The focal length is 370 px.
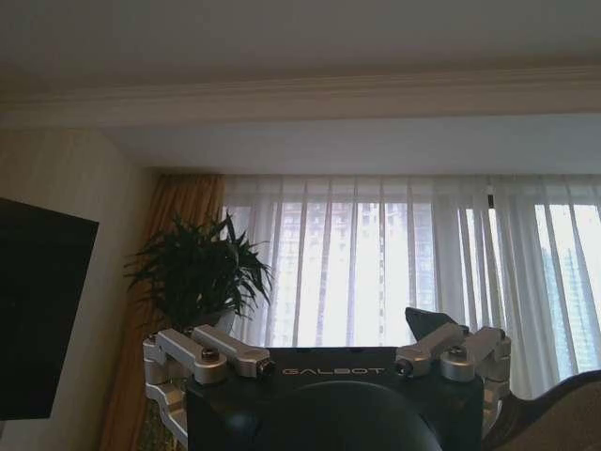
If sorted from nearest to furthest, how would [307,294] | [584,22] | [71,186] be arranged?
[584,22] → [71,186] → [307,294]

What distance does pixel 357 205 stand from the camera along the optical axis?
2679 millimetres

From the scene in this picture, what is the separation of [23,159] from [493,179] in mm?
3026

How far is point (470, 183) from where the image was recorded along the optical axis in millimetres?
2623

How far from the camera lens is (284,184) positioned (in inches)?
110.90

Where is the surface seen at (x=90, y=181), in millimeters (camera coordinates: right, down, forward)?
(-1235, -275, 2143)

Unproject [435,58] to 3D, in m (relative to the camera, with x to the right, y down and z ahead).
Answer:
(0.648, -0.832, 1.800)

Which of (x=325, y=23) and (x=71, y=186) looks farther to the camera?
(x=71, y=186)

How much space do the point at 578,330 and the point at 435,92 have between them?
1691mm

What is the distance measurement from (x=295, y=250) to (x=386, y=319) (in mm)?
774

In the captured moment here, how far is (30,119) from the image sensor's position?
7.206ft

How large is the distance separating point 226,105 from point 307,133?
469 millimetres

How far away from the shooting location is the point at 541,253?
7.941ft

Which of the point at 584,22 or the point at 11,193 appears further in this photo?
the point at 11,193

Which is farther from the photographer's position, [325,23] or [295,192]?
[295,192]

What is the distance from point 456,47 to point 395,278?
1.398 meters

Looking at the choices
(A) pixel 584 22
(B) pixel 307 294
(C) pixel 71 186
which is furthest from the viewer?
(B) pixel 307 294

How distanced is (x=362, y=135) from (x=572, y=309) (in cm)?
169.9

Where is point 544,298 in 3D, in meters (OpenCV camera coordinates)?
(1.528, 0.438, 2.324)

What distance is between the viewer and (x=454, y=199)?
2.605m

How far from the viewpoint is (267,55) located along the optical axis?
1.850 metres

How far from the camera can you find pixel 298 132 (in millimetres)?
2081

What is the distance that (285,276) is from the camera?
101.42 inches
